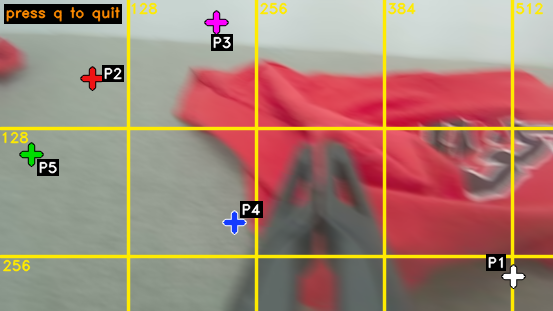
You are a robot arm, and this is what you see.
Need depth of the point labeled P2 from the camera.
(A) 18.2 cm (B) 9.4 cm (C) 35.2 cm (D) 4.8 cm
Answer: (C) 35.2 cm
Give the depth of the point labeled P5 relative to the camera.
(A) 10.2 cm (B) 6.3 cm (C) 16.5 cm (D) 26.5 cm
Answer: (D) 26.5 cm
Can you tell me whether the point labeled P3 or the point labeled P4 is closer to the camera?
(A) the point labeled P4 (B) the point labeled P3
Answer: (A) the point labeled P4
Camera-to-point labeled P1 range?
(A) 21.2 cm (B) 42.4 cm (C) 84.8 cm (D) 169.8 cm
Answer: (A) 21.2 cm
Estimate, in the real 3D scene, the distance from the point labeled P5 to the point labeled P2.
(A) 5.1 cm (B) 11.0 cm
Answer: (B) 11.0 cm
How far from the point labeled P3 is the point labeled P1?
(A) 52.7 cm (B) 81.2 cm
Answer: (A) 52.7 cm
